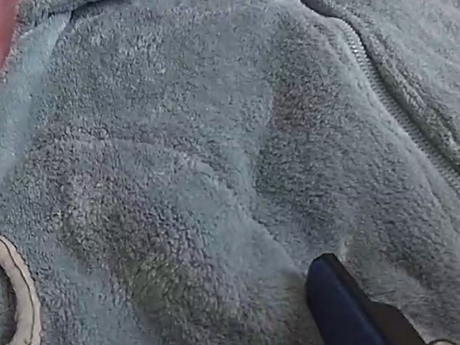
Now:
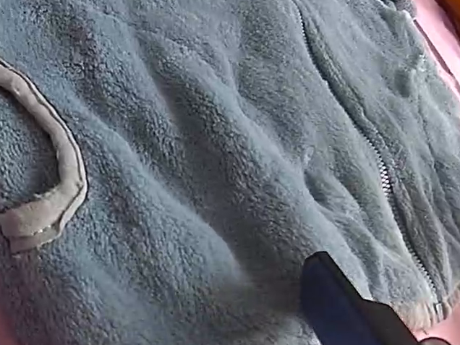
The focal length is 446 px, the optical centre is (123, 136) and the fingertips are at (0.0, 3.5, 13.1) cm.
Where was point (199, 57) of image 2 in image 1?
[200, 161]
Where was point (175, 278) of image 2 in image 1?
out of view
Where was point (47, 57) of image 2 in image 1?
[32, 213]
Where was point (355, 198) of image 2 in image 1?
[420, 281]
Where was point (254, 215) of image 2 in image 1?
out of view
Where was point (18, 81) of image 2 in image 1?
out of view
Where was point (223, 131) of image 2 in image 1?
[188, 259]
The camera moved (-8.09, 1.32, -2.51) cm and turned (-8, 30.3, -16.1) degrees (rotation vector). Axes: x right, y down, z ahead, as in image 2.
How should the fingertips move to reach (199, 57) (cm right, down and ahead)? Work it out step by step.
Match in image 1: (200, 161)
Lens distortion: small
Without the rotation = (200, 161) rotated by (8, -30.3, 16.1) degrees = (-42, 84)
Shift in x = -42 − 199 = -241 px
Pixels from centre = -42 − 123 = -165 px
Depth = (focal length × move right − pixels from centre × move ahead) / shift = (446 × (-8.09) − (-165) × (-2.51)) / (-241) = (-3608.14 − 414.15) / (-241) = -4022.29 / (-241) = 16.7 cm
Right of the camera = (x − centre x) × depth / focal length = (199 − 123) × 16.7 / 446 = 2.8 cm
Down from the camera = (y − centre y) × depth / focal length = (57 − 136) × 16.7 / 446 = -3.0 cm
Offset = (right, down, depth) − fingertips = (2.8, -3.0, 16.7) − (0.0, 3.5, 13.1) = (2.8, -6.5, 3.6) cm
Between the fingers? no
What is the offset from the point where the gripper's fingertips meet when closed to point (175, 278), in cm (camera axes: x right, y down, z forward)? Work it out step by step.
Match in image 1: out of view, so can't triangulate
Estimated depth ≈ 10.6 cm
Right of the camera = (x − centre x) × depth / focal length = (175 − 123) × 10.6 / 446 = 1.2 cm
Down from the camera = (y − centre y) × depth / focal length = (278 − 136) × 10.6 / 446 = 3.4 cm
Offset = (right, down, depth) − fingertips = (1.2, 3.4, 10.6) − (0.0, 3.5, 13.1) = (1.2, -0.1, -2.5) cm
Between the fingers? yes
